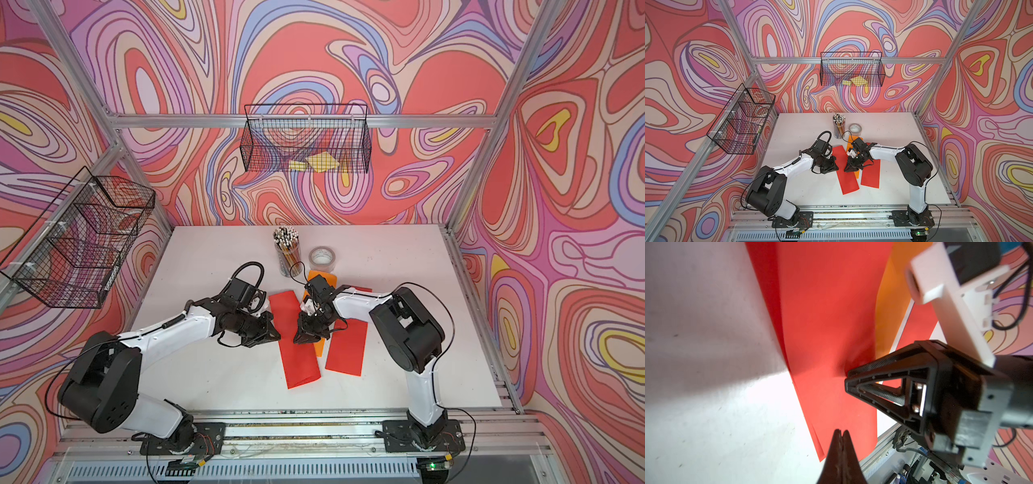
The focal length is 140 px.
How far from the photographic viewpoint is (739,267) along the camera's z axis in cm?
7.4

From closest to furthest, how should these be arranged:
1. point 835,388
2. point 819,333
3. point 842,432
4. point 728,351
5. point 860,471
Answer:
point 860,471 < point 728,351 < point 819,333 < point 835,388 < point 842,432

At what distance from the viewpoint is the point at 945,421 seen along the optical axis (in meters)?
0.102

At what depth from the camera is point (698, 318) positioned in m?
0.072

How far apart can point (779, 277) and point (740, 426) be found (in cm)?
10.9

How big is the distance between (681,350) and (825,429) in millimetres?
153

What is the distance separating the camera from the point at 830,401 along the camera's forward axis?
0.533 ft

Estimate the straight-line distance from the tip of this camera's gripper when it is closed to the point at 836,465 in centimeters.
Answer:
3.1

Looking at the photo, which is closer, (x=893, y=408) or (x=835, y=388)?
(x=893, y=408)

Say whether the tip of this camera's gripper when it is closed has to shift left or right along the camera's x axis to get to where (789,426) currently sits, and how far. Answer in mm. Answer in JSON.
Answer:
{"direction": "left", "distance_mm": 51}

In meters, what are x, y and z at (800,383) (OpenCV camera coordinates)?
(-0.037, 0.019, 0.127)

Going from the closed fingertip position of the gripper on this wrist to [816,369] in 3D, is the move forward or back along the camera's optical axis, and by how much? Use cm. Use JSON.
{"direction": "forward", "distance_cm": 3.7}

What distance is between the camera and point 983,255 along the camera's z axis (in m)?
0.083

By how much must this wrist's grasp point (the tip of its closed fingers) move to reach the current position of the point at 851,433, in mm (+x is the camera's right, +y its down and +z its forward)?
(20, 58, 123)

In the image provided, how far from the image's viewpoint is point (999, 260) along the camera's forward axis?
8.2 centimetres

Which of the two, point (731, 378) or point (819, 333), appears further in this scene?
point (819, 333)

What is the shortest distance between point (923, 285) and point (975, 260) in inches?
1.19

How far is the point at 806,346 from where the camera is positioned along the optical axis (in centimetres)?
11.8

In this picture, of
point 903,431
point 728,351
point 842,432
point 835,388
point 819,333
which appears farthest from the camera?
point 903,431

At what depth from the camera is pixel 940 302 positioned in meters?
0.106

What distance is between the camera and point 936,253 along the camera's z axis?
0.291 feet

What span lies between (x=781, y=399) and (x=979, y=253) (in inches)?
6.77

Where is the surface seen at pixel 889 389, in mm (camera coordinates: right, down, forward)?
(56, 30, 154)

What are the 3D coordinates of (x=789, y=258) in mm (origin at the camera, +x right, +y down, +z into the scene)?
(-32, -61, 85)

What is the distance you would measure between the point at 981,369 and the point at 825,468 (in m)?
0.111

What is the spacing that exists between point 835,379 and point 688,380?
113 millimetres

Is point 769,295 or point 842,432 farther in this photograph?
point 842,432
